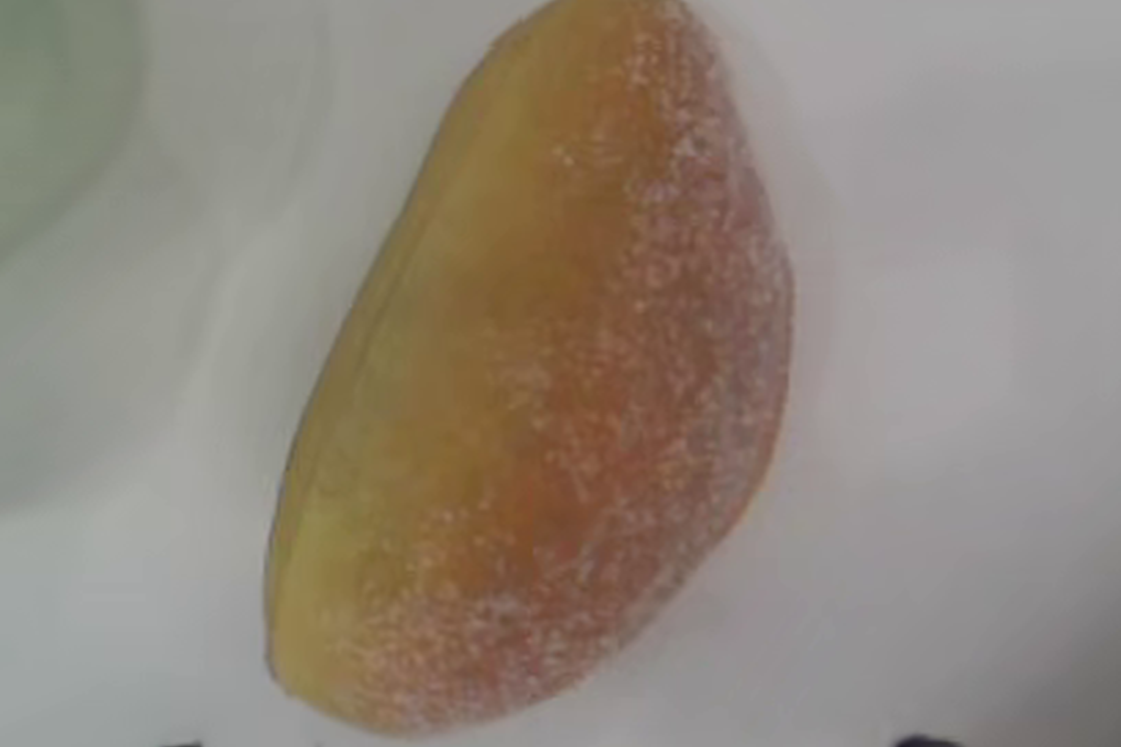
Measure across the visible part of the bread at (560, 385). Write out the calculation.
Real size: about 10.7 cm
Opposite edges: (392, 732), (720, 58)
Size in the image = sqrt((720 - 392)^2 + (732 - 58)^2) = 750 px
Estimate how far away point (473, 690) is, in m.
0.19
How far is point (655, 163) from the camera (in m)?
0.18
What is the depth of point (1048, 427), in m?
0.22
